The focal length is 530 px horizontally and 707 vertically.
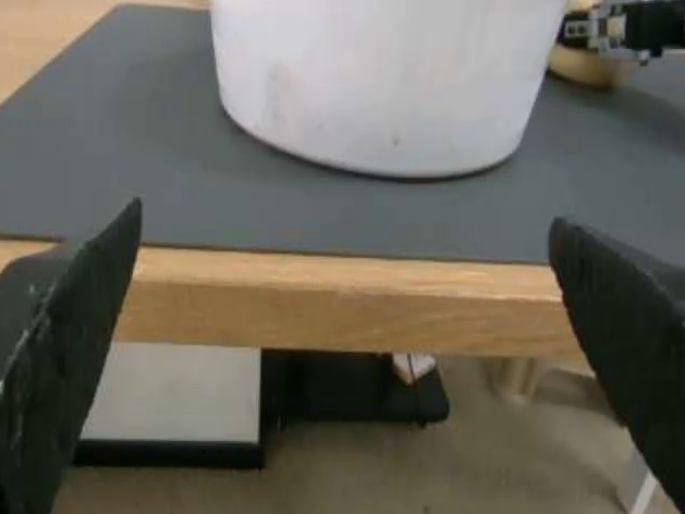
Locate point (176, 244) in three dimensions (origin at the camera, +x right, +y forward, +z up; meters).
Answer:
(-0.072, 0.223, 0.004)

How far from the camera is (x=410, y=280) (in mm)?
226

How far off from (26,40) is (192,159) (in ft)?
0.820

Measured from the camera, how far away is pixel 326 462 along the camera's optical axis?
1.198 m

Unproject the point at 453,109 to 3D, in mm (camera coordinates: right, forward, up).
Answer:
(57, 278, 58)

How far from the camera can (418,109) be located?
272 millimetres

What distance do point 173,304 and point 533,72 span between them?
21.1cm

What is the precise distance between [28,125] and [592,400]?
1.483 meters

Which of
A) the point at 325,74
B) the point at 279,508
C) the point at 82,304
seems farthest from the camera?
the point at 279,508

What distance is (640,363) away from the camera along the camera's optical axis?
0.102 meters

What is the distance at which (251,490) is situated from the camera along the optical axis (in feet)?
3.659

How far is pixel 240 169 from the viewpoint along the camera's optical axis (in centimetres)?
28.0

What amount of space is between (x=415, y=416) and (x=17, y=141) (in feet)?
3.655

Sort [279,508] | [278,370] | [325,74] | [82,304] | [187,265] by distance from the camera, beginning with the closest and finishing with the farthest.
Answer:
[82,304] < [187,265] < [325,74] < [279,508] < [278,370]

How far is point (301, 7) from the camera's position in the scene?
0.806ft

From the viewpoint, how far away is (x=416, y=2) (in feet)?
0.793

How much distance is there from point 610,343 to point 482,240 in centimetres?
14.8

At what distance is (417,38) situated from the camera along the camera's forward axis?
0.824 feet

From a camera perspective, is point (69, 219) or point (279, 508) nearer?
point (69, 219)

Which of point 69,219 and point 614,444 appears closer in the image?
point 69,219

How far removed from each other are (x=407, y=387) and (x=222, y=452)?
1.536 feet

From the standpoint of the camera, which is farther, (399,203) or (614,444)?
(614,444)

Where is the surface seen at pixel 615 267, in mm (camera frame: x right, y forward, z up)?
(54, 109, -1)
